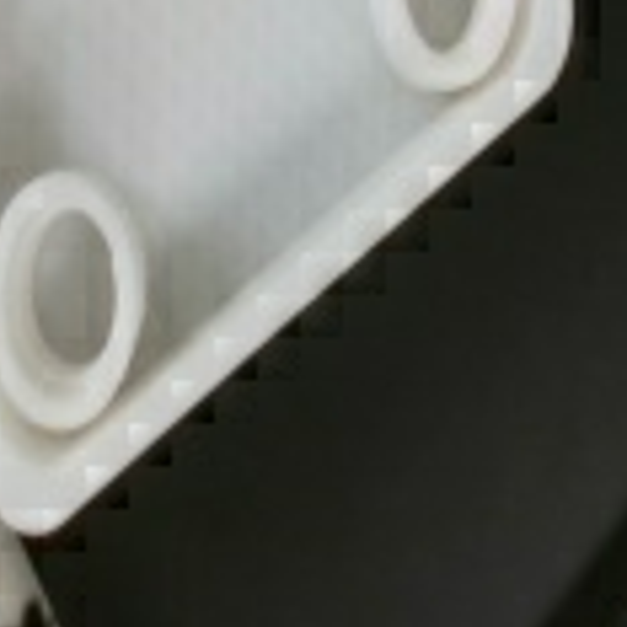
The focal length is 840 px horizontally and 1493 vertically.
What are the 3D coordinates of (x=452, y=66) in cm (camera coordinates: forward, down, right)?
(20.0, -3.3, 3.3)

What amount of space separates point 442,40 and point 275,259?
0.184 feet

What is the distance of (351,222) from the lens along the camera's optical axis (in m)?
0.200

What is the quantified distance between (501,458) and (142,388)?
100 millimetres

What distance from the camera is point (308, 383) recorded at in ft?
0.752

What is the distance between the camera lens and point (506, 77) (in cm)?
20.1

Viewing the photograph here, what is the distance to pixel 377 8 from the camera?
0.690ft

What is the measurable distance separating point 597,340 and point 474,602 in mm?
55

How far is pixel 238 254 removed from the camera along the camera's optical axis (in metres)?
0.224

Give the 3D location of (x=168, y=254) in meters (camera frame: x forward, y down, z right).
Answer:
(0.222, -0.009, -0.038)

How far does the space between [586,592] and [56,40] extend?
0.551 feet

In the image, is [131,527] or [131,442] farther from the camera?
[131,527]

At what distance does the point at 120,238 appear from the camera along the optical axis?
19.9cm

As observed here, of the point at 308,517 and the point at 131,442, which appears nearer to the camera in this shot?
the point at 131,442

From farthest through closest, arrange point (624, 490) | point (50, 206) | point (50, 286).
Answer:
1. point (624, 490)
2. point (50, 286)
3. point (50, 206)

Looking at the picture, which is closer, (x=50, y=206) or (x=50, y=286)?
(x=50, y=206)

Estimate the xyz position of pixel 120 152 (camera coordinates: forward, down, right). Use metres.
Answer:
(0.220, -0.023, -0.050)

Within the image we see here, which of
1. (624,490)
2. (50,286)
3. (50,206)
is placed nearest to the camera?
(50,206)

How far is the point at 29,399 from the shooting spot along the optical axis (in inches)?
7.79

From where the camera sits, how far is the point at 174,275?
222 mm

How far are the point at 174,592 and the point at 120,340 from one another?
47mm

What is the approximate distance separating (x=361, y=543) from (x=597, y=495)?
0.068 m

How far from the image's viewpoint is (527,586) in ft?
0.786
